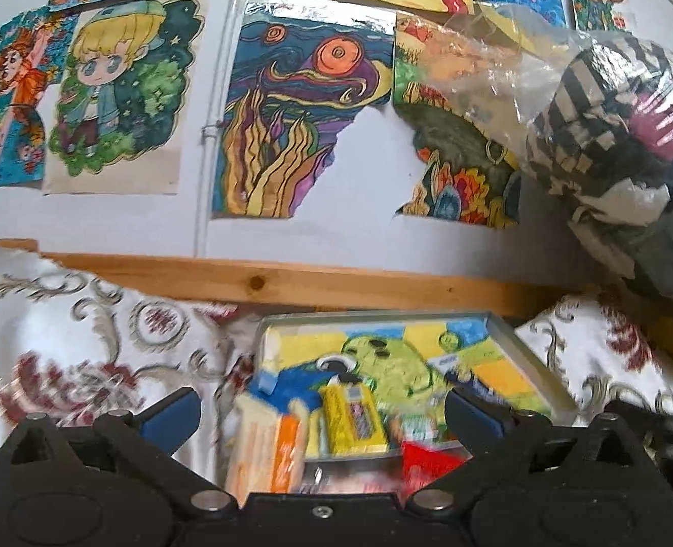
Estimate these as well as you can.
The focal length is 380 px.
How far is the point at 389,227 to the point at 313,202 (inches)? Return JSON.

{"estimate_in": 5.0}

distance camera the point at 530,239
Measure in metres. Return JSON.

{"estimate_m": 0.649}

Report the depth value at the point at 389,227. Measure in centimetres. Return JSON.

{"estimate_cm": 60.5}

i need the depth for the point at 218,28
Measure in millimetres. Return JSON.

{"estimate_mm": 509}

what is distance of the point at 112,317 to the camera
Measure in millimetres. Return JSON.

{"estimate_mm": 342}

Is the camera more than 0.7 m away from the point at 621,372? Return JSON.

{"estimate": false}

